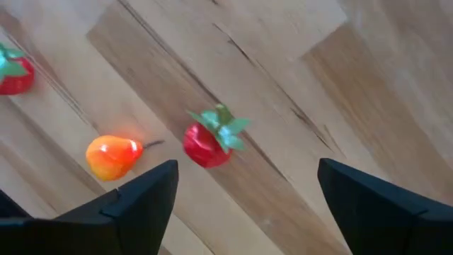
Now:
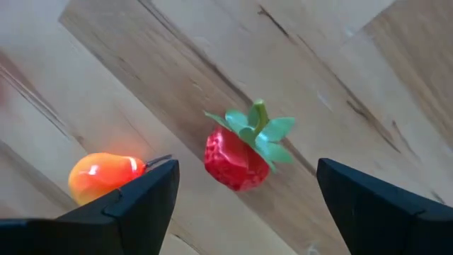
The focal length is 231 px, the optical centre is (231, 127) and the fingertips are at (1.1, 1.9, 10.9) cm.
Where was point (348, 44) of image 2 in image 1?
[291, 68]
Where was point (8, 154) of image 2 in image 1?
[39, 133]
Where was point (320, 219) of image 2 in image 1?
[274, 196]
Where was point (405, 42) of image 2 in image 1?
[331, 69]
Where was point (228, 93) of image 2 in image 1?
[205, 97]
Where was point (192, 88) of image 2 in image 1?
[180, 92]
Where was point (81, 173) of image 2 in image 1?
[95, 150]
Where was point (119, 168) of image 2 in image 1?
[123, 148]
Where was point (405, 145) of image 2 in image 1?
[334, 143]
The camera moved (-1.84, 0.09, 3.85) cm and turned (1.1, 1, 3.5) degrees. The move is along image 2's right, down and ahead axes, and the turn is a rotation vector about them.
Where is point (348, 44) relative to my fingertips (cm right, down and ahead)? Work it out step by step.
Match in image 1: (291, 68)
Lens distortion: small
Without the rotation = (291, 68) rotated by (-1.1, -1, -3.5) degrees = (283, 70)
Disparity in x = 283 - 348 = -65 px
Pixels from centre = 283 - 231 = 52 px
Depth = (focal length * move right - pixels from centre * move ahead) / disparity = (231 * (-1.84) - 52 * 3.85) / (-65) = (-425.04 - 200.2) / (-65) = -625.24 / (-65) = 9.6 cm
Right of the camera = (x - centre x) * depth / focal length = (348 - 231) * 9.6 / 231 = 4.9 cm
Down from the camera = (y - centre y) * depth / focal length = (44 - 127) * 9.6 / 231 = -3.4 cm
From the fingertips = (right, down, depth) - fingertips = (4.9, -3.4, 9.6) - (1.1, 1.9, 10.9) = (3.8, -5.3, -1.3) cm
Would the fingertips close on that exact spot? no
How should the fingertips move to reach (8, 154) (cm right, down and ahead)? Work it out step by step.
Match in image 1: (39, 133)
Lens distortion: small
Without the rotation = (39, 133) rotated by (-1.1, -1, -3.5) degrees = (33, 150)
Disparity in x = 33 - 8 = 25 px
Pixels from centre = 33 - 231 = -198 px
Depth = (focal length * move right - pixels from centre * move ahead) / disparity = (231 * (-1.84) - (-198) * 3.85) / 25 = (-425.04 - (-762.3)) / 25 = 337.26 / 25 = 13.5 cm
Right of the camera ≈ -13.2 cm
Down from the camera ≈ 1.6 cm
From the fingertips = (right, down, depth) - fingertips = (-13.2, 1.6, 13.5) - (1.1, 1.9, 10.9) = (-14.3, -0.3, 2.6) cm
Would the fingertips close on that exact spot? no
